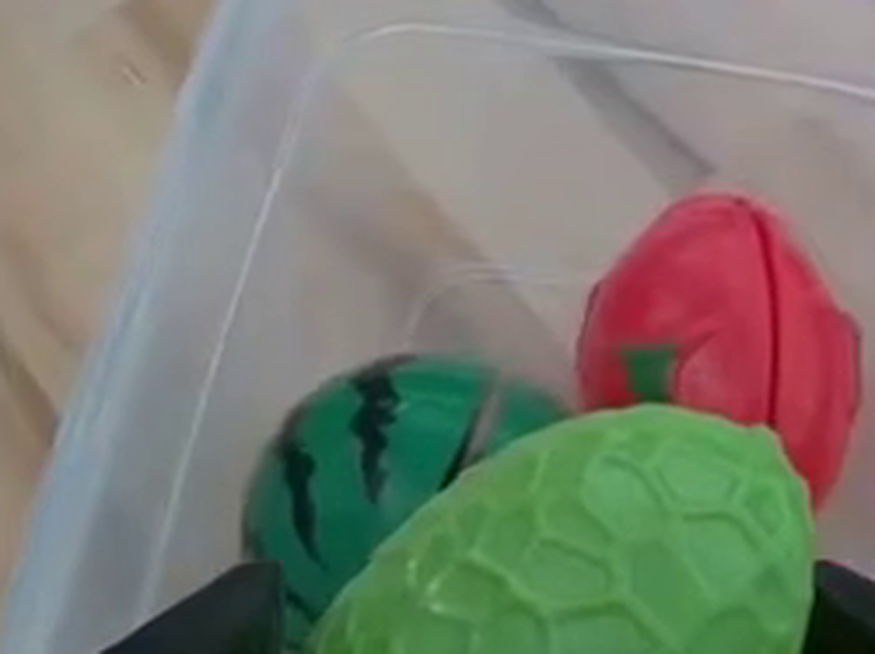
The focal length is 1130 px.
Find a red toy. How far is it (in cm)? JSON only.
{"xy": [719, 330], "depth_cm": 18.8}
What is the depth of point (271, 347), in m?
0.243
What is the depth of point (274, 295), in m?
0.247
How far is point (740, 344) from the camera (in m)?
0.186
